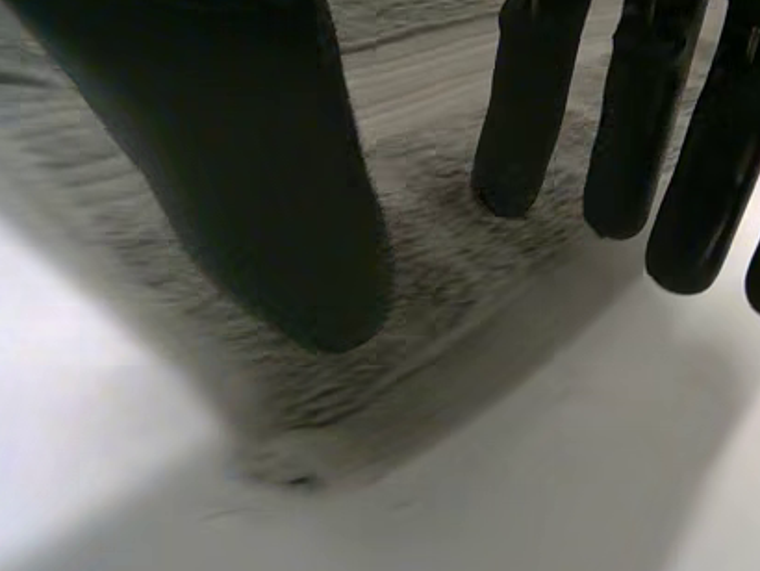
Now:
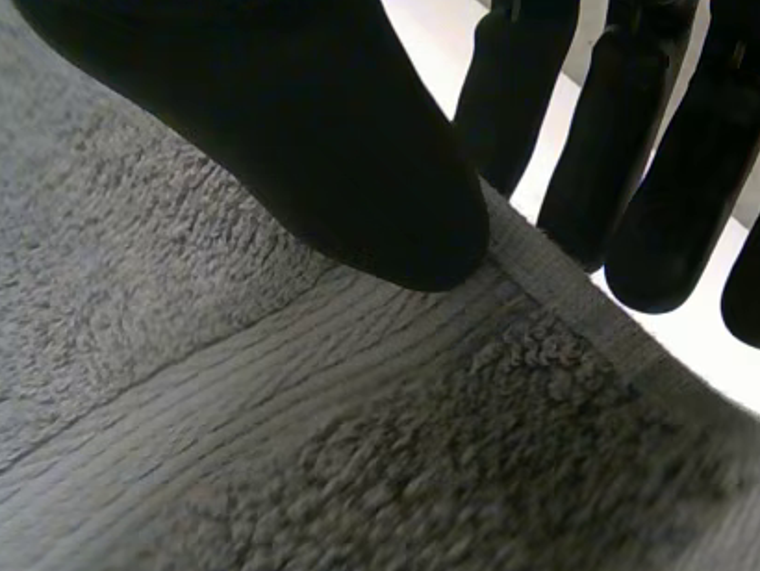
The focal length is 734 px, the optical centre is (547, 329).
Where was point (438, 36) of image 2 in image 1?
out of view
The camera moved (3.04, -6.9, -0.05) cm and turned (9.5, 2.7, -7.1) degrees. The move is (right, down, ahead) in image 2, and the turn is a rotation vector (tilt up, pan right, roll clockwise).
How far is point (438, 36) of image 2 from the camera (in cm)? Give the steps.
Same point in image 1: out of view, so can't triangulate
Depth: about 61.6 cm
